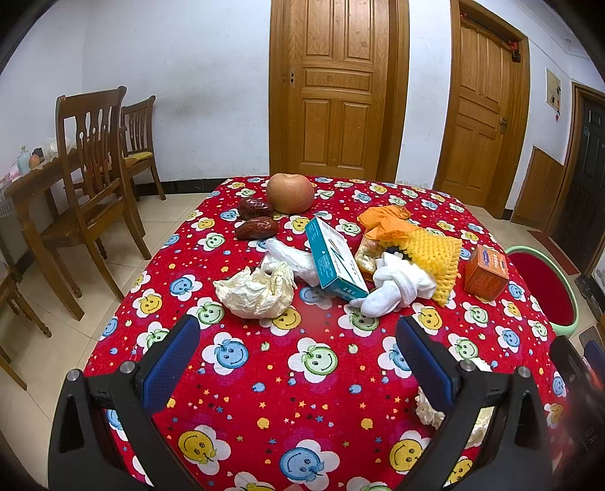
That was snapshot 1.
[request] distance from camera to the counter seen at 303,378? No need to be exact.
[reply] Approximately 16 centimetres.
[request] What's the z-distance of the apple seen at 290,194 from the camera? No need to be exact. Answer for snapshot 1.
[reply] It's about 34 centimetres away.
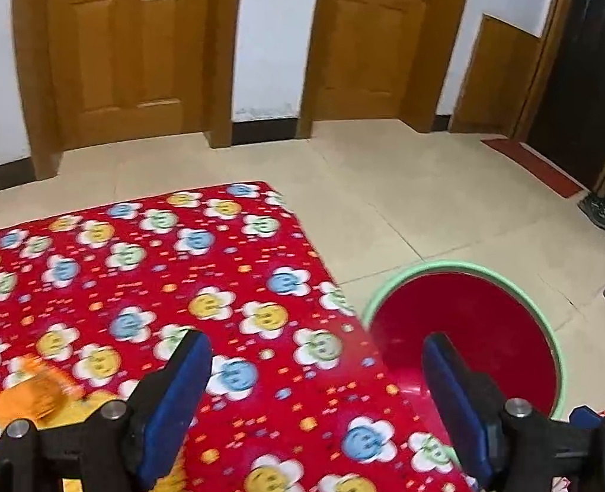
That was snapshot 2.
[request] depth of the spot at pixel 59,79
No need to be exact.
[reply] It's 131 centimetres away.
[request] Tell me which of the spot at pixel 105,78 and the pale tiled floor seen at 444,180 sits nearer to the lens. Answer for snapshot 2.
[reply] Closer: the spot at pixel 105,78
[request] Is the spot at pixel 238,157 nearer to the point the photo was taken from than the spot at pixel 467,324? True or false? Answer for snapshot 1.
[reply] False
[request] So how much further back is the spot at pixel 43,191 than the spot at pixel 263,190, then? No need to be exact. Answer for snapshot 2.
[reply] By about 88 centimetres.
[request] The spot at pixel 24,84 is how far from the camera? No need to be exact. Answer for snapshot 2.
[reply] The depth is 108 centimetres.
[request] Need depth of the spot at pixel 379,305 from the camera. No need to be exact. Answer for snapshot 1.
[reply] It's about 19 centimetres away.
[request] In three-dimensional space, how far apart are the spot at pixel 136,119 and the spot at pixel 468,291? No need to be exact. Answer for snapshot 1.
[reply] It's about 219 centimetres.
